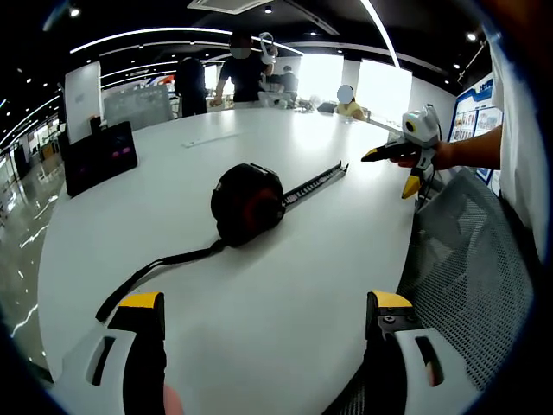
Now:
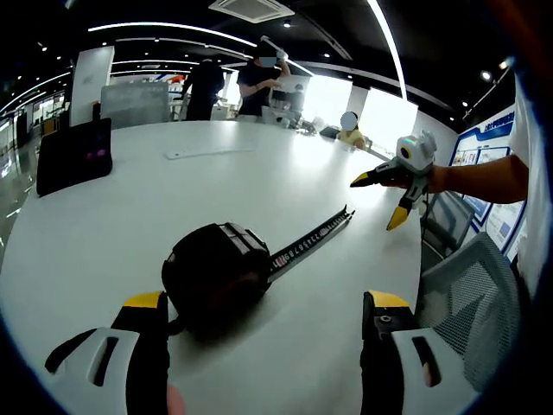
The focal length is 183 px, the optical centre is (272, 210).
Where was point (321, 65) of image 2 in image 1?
[309, 43]
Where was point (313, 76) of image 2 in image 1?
[303, 55]
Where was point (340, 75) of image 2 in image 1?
[330, 51]
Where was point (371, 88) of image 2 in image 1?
[363, 60]
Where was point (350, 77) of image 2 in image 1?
[340, 51]
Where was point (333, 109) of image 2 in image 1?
[328, 85]
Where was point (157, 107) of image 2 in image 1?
[156, 109]
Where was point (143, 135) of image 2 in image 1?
[154, 134]
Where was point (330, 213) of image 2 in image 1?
[328, 167]
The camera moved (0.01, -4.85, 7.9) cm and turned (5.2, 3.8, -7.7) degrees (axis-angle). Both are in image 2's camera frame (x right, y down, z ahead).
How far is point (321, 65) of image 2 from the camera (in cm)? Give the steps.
In image 1: (309, 43)
Lens distortion: too large to triangulate
Depth ≈ 419.7 cm
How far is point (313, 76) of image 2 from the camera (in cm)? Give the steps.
In image 1: (303, 55)
Lens distortion: too large to triangulate
Depth ≈ 475.5 cm
